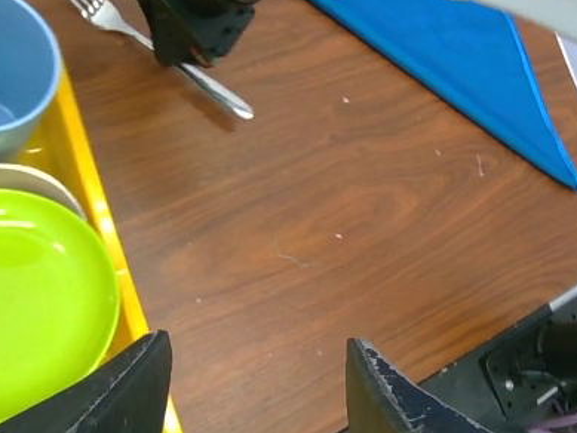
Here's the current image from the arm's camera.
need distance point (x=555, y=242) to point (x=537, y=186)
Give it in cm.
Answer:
7.1 cm
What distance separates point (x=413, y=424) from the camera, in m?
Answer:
0.086 m
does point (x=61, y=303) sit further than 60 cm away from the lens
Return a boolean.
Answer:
False
